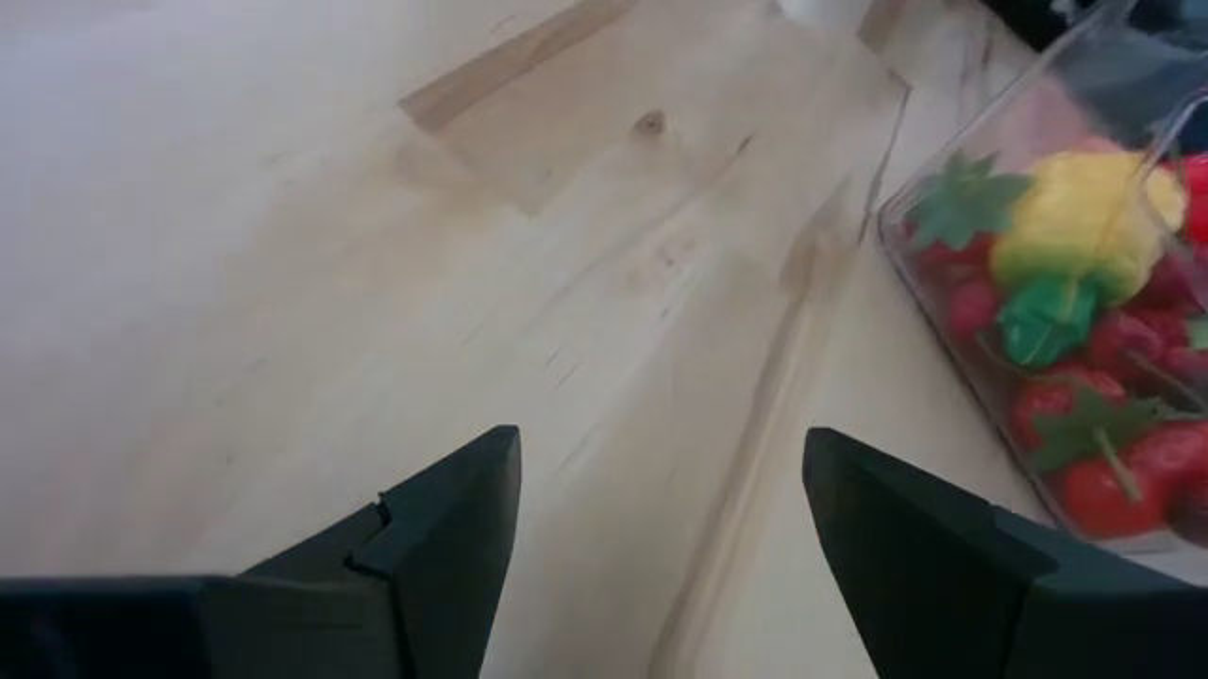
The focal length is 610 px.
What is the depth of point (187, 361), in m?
0.101
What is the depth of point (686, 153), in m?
0.199
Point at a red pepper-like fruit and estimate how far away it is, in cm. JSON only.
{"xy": [1108, 515], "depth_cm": 19.1}
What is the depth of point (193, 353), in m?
0.102
